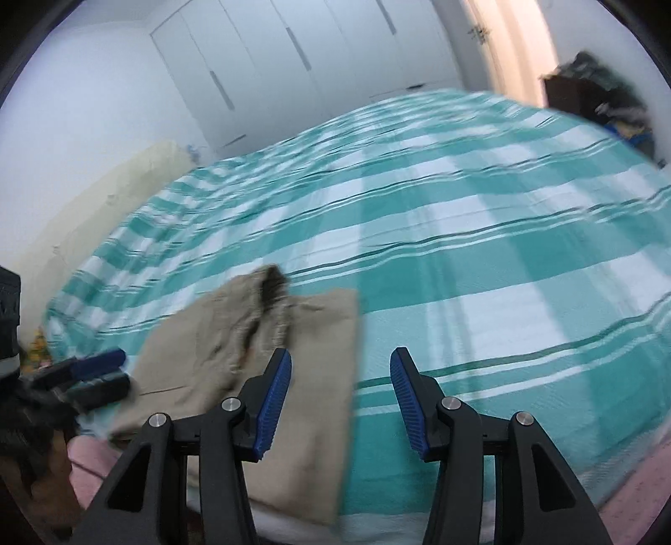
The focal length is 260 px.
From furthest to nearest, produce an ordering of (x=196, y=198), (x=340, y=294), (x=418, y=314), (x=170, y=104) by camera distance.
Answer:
1. (x=170, y=104)
2. (x=196, y=198)
3. (x=340, y=294)
4. (x=418, y=314)

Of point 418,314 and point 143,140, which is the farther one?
point 143,140

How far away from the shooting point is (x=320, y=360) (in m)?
0.231

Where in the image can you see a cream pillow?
[105, 197]

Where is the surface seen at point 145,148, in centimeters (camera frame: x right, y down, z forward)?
(-141.3, -102.9, 131.0)

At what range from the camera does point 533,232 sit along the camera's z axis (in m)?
0.226

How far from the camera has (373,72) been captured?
1.559 m

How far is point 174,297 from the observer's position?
1.688 feet

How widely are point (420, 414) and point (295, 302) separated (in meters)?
0.233

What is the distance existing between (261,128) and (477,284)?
2.411 metres

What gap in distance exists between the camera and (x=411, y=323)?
22.8 cm

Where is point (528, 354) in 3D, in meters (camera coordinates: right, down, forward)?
(0.149, 0.052, 0.157)

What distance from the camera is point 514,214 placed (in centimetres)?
25.8

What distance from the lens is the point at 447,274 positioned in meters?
0.246

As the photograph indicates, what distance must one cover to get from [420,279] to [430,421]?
20.2 cm

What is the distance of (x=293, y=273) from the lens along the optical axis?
363mm

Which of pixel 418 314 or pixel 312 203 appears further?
pixel 312 203

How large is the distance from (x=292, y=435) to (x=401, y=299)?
0.162 meters
